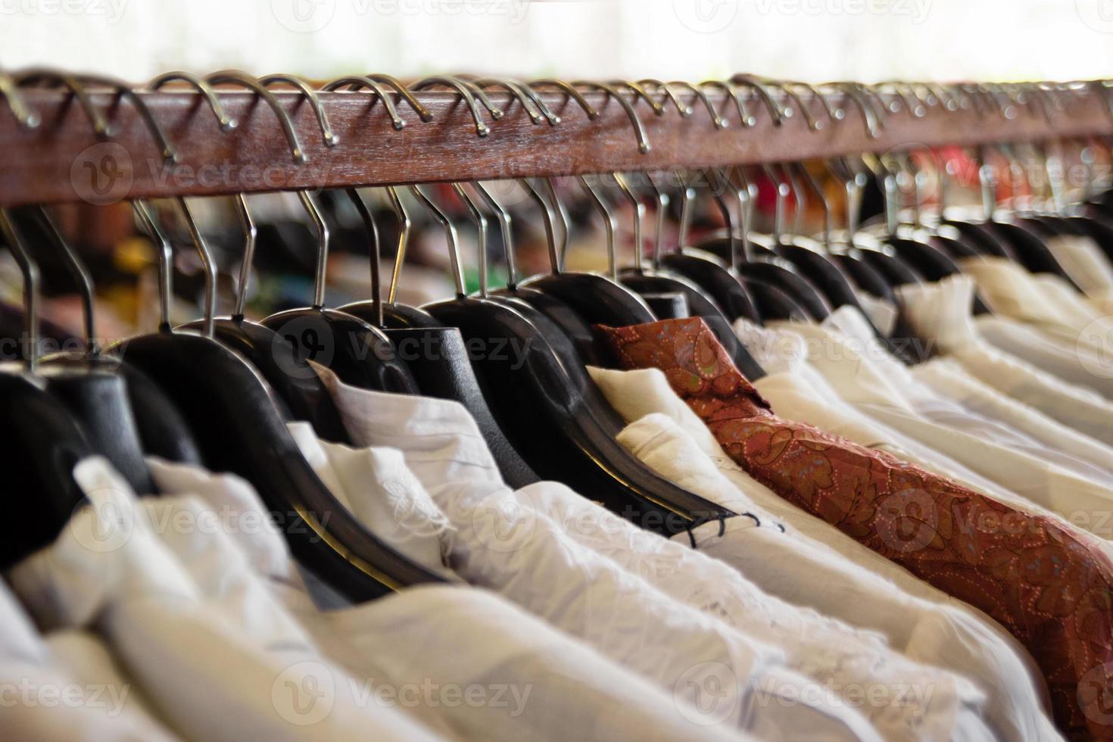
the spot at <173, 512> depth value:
74.5 cm
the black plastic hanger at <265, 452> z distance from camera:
82.8 cm
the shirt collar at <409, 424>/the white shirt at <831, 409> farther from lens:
the white shirt
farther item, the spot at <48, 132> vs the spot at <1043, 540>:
the spot at <1043, 540>
